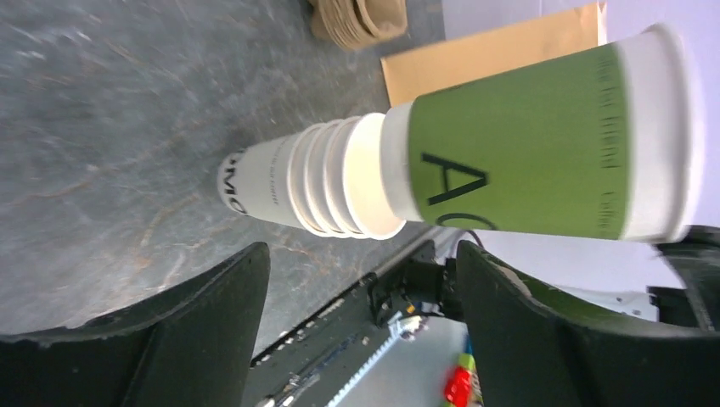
[request] Which sits in front relative to the camera, the olive-green cup located at column 518, row 140 or point column 681, row 368?
[reply] Point column 681, row 368.
[request] Could you estimate how much farther point column 560, row 242 is from the camera than point column 142, row 194, in meters? Roughly is fine.
[reply] 0.46 m.
[request] Is point column 296, row 212 at a shallower depth than point column 666, row 145? Reply YES or NO.
[reply] NO.
